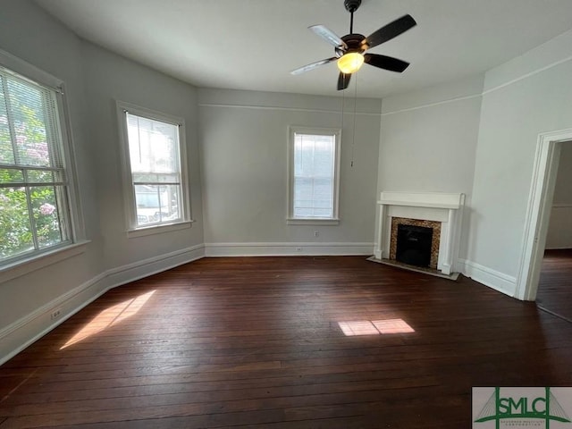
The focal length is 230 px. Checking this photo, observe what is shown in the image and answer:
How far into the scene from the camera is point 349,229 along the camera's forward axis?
15.0 feet

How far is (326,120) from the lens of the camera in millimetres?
4273

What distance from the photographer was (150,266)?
3.54 meters

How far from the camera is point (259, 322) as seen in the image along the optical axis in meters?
2.38

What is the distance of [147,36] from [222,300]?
3.17 m

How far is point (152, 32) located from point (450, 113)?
4221 mm

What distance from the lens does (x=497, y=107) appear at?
3.11 m

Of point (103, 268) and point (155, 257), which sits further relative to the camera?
point (155, 257)

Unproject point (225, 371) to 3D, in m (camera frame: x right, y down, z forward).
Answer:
(-0.47, 1.21, 1.75)

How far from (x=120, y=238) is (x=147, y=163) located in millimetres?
1150

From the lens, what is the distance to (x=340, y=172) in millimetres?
4387

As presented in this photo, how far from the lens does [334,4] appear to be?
6.67 ft

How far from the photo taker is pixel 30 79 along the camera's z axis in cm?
205

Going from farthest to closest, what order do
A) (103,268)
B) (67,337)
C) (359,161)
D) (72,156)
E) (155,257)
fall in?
(359,161)
(155,257)
(103,268)
(72,156)
(67,337)

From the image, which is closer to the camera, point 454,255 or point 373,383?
point 373,383

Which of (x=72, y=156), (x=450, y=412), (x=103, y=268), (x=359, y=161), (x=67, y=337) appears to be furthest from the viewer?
(x=359, y=161)

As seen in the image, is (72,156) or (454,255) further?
(454,255)

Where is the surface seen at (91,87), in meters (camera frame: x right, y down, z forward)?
(-2.36, -1.54, 2.75)

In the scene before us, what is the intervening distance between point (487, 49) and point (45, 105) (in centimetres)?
487

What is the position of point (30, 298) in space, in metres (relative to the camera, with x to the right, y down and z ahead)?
(-2.30, 0.76, 2.04)

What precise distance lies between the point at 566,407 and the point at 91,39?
5358mm

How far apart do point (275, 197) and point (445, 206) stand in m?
2.84

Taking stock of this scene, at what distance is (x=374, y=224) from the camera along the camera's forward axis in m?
4.58
